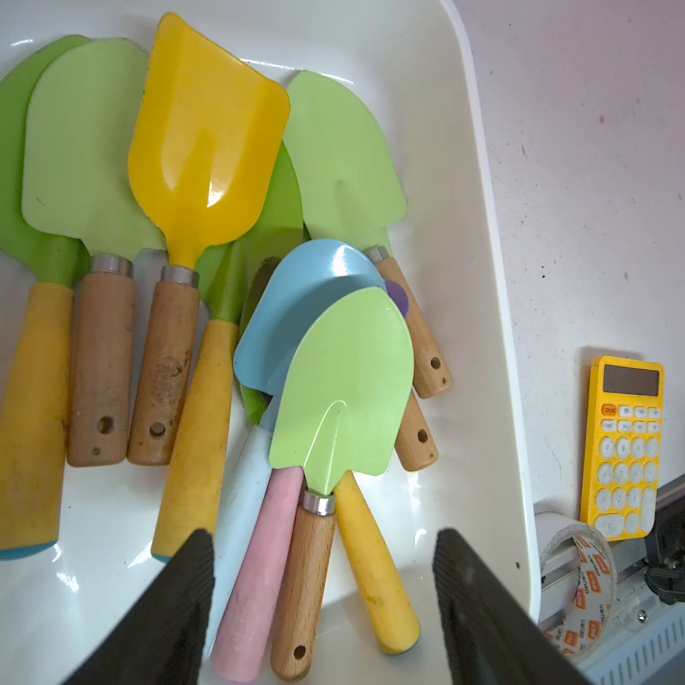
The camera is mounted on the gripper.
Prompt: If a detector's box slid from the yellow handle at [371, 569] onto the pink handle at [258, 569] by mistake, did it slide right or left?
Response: left

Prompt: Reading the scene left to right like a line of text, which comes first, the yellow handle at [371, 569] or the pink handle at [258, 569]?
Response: the pink handle

